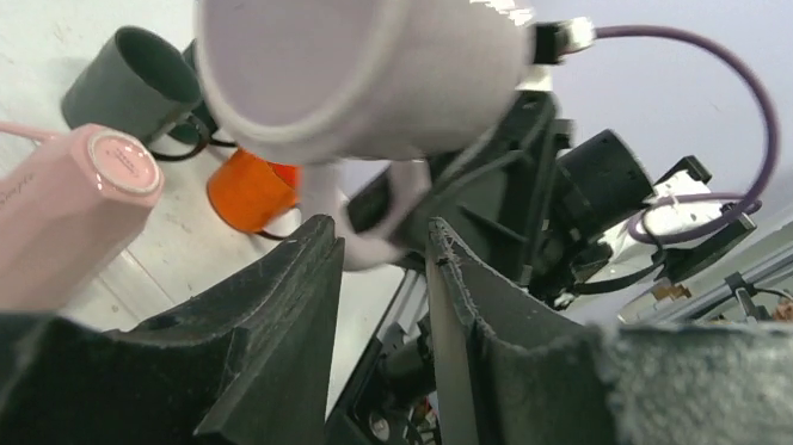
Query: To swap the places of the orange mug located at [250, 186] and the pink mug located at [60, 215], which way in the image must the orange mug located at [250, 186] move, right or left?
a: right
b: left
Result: b
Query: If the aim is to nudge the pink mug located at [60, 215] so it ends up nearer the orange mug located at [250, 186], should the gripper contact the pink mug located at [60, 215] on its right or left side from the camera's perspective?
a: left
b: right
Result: a
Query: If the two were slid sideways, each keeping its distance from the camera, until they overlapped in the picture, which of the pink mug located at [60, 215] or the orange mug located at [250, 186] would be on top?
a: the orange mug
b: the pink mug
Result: b
